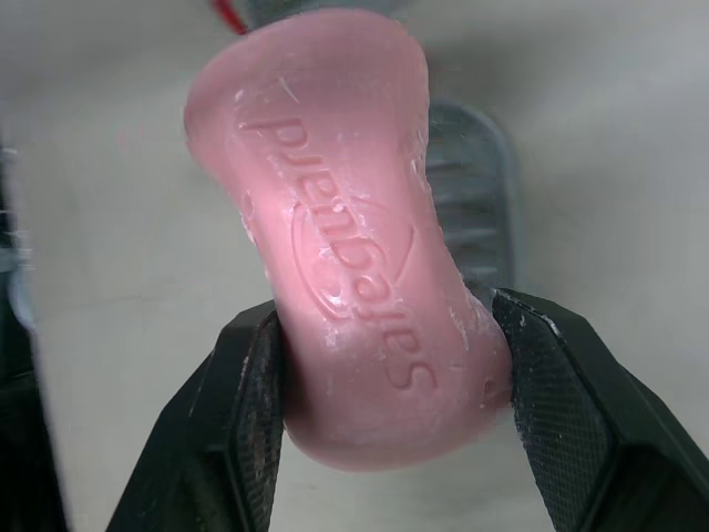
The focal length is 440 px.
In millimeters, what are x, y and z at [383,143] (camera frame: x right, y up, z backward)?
(5, 22, -77)

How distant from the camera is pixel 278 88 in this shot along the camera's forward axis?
0.240 feet

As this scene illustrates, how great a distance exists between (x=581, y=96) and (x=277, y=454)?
124 mm

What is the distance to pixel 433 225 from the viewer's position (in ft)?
0.278

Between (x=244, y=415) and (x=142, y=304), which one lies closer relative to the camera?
(x=244, y=415)

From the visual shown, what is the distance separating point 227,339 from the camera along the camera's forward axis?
0.078 metres

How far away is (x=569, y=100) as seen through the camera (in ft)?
0.409

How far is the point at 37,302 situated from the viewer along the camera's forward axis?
16.1 centimetres

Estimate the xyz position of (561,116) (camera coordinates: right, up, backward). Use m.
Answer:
(0.059, 0.044, -0.125)

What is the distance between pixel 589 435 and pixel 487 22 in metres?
0.122

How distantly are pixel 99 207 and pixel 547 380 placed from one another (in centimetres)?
16.0

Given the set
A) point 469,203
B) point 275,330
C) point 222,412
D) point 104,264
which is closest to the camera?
point 222,412

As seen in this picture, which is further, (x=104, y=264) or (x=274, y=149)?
(x=104, y=264)

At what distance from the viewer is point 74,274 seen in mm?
160

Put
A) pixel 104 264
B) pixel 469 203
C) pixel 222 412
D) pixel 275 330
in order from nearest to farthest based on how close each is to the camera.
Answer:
pixel 222 412, pixel 275 330, pixel 469 203, pixel 104 264

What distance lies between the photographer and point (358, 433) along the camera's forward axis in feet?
0.244

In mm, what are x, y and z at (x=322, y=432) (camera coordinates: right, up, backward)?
(-6, -29, -77)

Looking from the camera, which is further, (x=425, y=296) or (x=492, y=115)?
(x=492, y=115)

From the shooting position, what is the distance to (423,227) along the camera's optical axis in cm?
8.1

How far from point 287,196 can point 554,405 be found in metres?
0.057

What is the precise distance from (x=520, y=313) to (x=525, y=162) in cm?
6.0

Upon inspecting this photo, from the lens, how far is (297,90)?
73mm

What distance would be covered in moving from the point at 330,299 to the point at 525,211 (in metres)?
0.075
